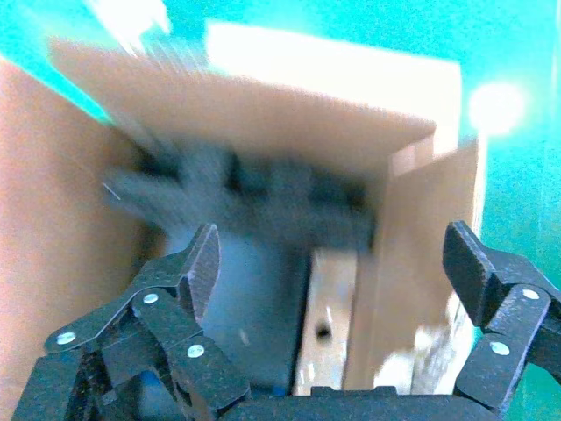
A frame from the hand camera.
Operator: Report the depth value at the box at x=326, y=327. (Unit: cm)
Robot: 39.7 cm or so.
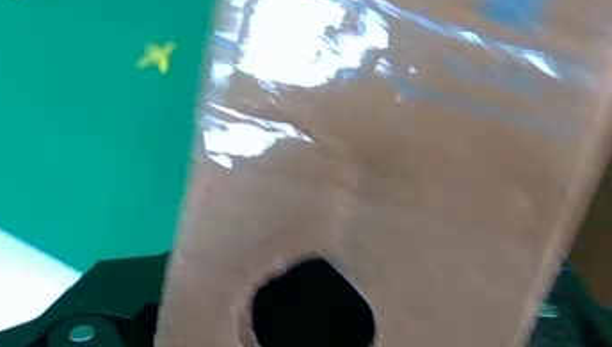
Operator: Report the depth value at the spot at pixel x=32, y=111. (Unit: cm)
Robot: 37.9 cm or so.
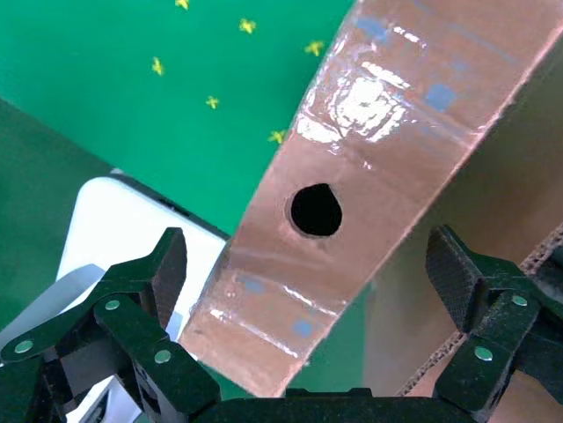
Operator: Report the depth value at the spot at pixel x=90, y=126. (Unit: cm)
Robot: 42.6 cm or so.
